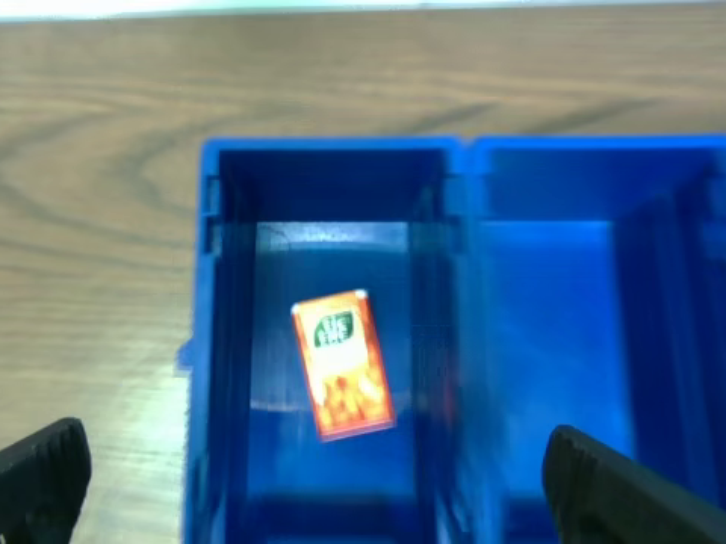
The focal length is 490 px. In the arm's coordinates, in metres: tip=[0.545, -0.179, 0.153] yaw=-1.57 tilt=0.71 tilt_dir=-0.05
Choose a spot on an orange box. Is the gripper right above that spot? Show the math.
Orange box: pixel (341, 367)
Where the gripper would land: (310, 419)
Error right in the image ≈ 0.013 m
Error up in the image ≈ 0.024 m
Image right, in the arm's axes = (cos(yaw), sin(yaw)) = (cos(-1.57), sin(-1.57)) = (0.001, -1.000)
Image up, in the arm's axes = (-sin(yaw), cos(yaw)) = (1.000, 0.001)
Move = error right × image right + error up × image up = 0.013 × (0.001, -1.000) + 0.024 × (1.000, 0.001) = (0.024, -0.013) m
Target = tip + move = (0.545, -0.179) + (0.024, -0.013) = (0.569, -0.192) m
Distance to move = √(0.024² + (-0.013)²) = 0.027 m
Lined up (within 0.02 m)? 0.027 ≥ 0.02, so no
